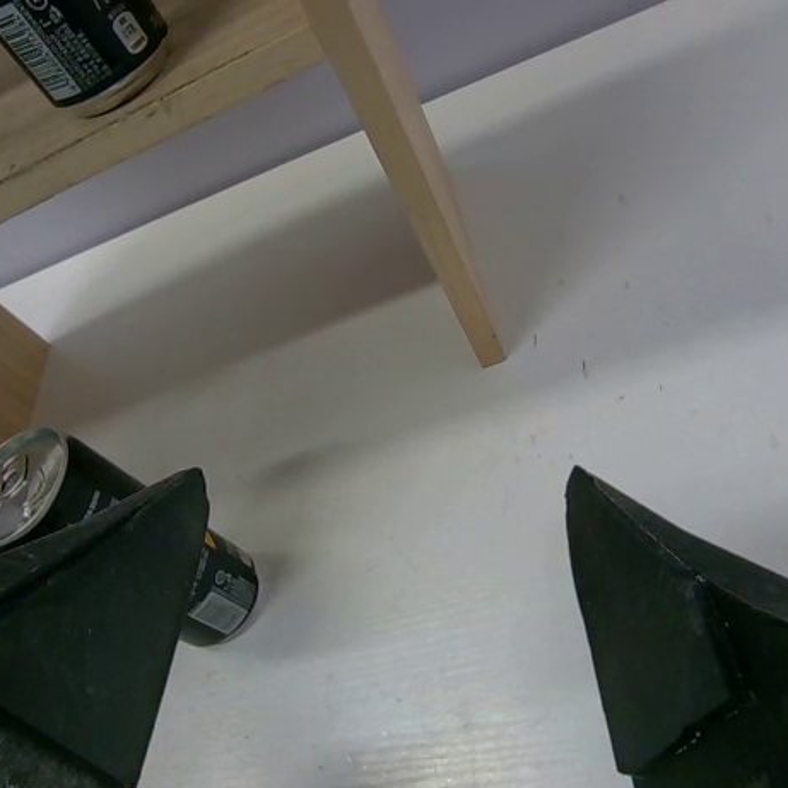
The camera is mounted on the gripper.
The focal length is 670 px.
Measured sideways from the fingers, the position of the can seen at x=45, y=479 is 13.8cm left.
